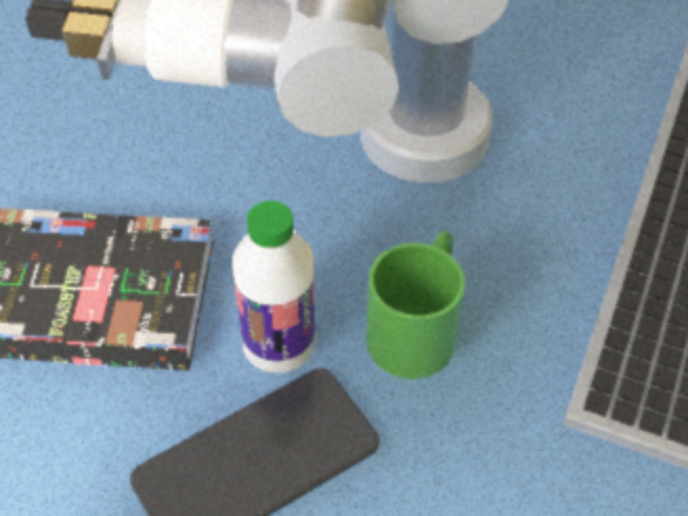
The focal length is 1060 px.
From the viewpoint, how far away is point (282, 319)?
2.358ft

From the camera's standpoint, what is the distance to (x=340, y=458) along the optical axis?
719 millimetres

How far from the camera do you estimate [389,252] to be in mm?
744

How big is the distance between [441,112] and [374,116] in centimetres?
12.0

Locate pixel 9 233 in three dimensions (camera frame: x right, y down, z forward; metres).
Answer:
(-0.261, -0.019, 0.814)

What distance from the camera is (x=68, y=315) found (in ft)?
2.514

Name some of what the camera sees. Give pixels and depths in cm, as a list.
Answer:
- phone (252, 464): 71.5 cm
- bottle (275, 290): 69.3 cm
- book (82, 290): 78.1 cm

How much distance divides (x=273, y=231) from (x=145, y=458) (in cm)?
18.9

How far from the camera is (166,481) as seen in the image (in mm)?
707

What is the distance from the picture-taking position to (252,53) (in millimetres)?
727

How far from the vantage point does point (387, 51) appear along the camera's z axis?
719mm

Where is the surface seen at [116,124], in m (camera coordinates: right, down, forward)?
(-0.202, -0.118, 0.928)

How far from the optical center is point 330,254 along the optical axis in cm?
83.8
